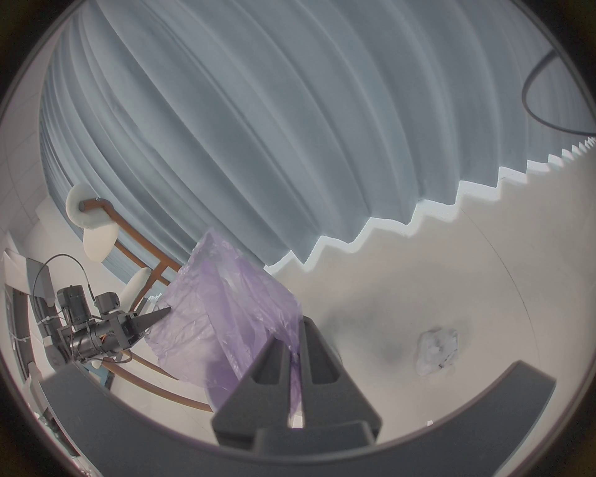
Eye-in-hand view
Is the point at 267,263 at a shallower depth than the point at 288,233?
No

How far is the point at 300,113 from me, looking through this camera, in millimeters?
352 mm

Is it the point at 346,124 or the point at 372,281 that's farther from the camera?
The point at 372,281

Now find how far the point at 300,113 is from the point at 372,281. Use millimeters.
508 mm

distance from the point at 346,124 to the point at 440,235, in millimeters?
426 mm

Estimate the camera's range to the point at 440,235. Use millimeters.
394 mm

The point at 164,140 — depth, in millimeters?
388 mm

